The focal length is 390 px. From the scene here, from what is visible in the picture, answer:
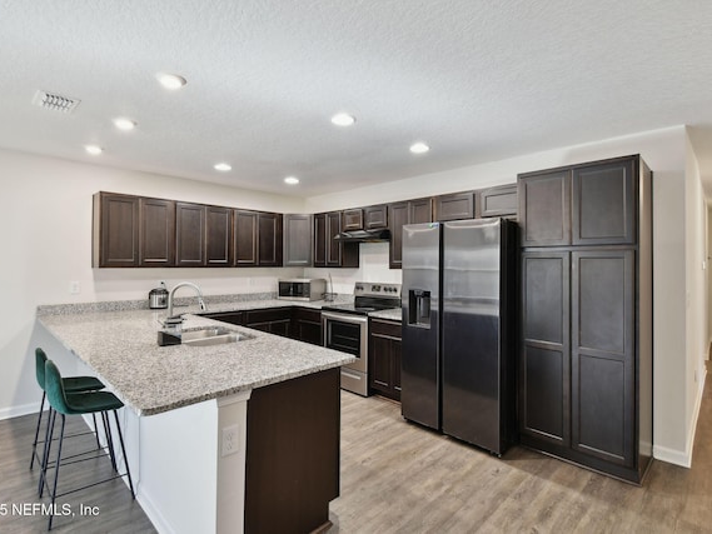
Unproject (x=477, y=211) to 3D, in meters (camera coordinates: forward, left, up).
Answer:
(3.71, -1.18, 0.53)

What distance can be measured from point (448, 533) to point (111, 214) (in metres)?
4.06

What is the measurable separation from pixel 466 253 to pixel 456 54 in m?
1.58

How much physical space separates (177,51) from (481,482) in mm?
3140

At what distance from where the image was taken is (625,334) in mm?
2558

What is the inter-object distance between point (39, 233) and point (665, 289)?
18.3 ft

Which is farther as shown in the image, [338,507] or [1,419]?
[1,419]

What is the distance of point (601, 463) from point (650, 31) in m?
2.64

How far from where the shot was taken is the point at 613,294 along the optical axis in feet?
8.54

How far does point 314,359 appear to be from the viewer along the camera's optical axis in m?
2.10

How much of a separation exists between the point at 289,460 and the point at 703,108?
3359mm

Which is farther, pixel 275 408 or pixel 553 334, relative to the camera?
pixel 553 334

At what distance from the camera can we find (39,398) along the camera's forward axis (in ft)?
12.8

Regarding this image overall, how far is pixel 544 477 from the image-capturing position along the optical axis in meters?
2.65

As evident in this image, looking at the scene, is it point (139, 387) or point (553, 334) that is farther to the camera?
point (553, 334)

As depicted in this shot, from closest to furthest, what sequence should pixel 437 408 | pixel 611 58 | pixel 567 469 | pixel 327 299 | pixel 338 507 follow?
pixel 611 58, pixel 338 507, pixel 567 469, pixel 437 408, pixel 327 299

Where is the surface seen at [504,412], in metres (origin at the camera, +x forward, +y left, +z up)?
(2.95, -1.15, -1.12)

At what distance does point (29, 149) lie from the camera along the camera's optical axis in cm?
365

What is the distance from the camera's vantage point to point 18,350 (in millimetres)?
3789

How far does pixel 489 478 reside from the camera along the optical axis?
2.64m

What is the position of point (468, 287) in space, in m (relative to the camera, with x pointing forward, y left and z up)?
(3.11, -0.92, -0.16)

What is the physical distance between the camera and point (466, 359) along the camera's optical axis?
312 cm

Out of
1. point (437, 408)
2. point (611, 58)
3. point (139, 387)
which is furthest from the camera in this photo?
point (437, 408)
